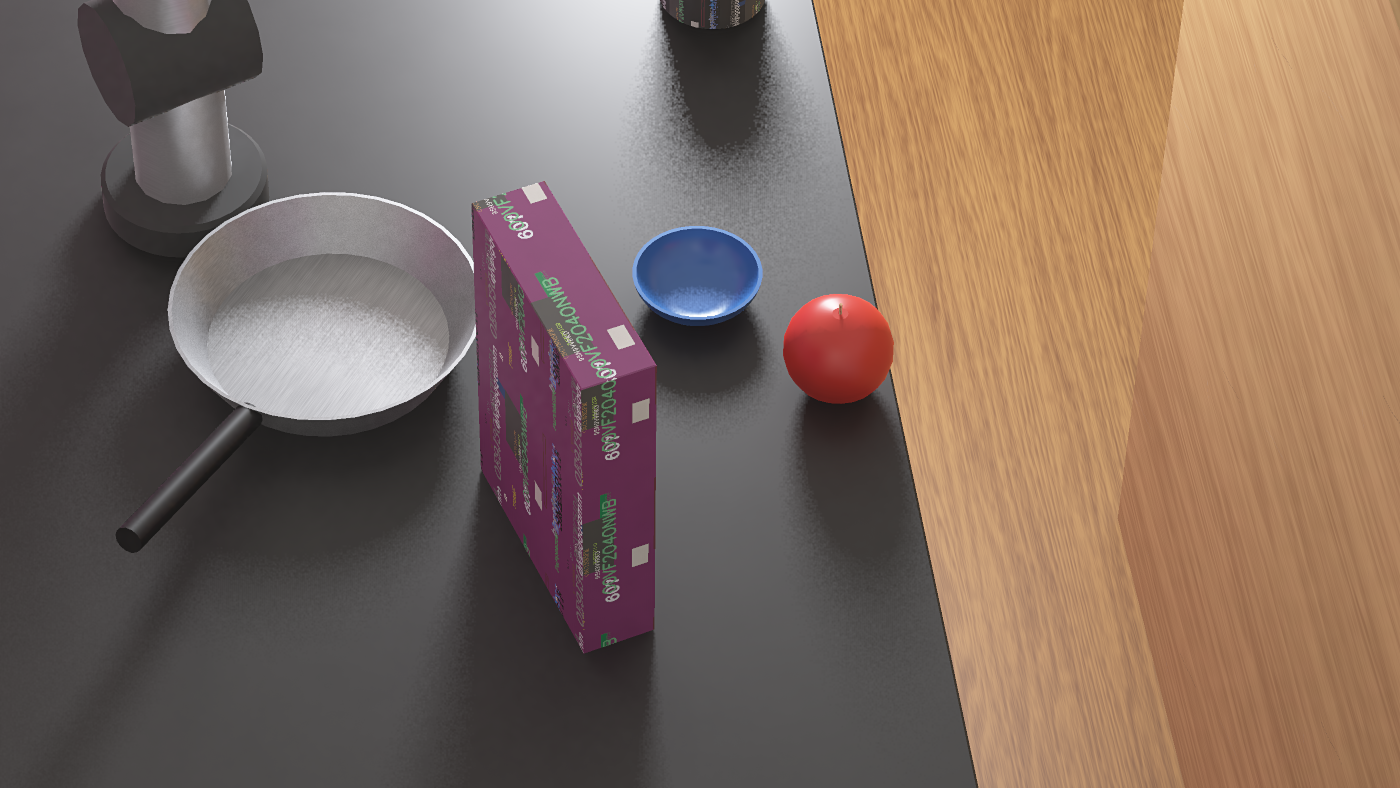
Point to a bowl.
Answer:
(697, 275)

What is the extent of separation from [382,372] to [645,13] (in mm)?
456

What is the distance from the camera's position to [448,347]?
3363 millimetres

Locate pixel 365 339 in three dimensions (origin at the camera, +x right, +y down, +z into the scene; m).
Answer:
(-0.257, -0.042, 3.367)

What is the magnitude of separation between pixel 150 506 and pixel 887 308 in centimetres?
154.5

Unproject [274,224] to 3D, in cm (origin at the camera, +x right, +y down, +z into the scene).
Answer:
(-33.2, -13.2, 341.2)

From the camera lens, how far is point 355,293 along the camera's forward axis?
340.0 centimetres

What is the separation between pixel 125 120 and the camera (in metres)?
3.335

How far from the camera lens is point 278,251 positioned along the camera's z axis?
11.217 ft

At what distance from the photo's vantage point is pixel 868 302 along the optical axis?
3318 mm

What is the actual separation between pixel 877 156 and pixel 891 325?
0.823ft

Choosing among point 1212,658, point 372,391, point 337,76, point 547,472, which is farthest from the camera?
point 1212,658

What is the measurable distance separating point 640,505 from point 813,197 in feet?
1.612

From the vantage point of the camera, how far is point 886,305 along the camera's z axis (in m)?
4.582

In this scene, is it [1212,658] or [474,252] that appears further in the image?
[1212,658]

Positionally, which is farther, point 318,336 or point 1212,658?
point 1212,658

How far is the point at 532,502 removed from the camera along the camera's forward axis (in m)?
3.170

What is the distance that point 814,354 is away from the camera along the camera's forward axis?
3283mm
